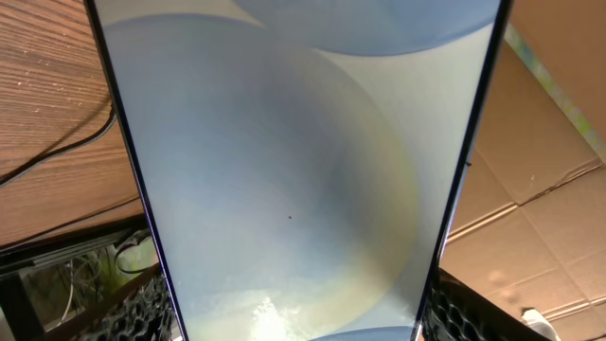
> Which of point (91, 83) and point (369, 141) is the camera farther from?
point (91, 83)
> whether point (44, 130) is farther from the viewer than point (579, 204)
no
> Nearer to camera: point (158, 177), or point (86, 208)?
point (158, 177)
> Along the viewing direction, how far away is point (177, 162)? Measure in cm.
about 7.0 cm
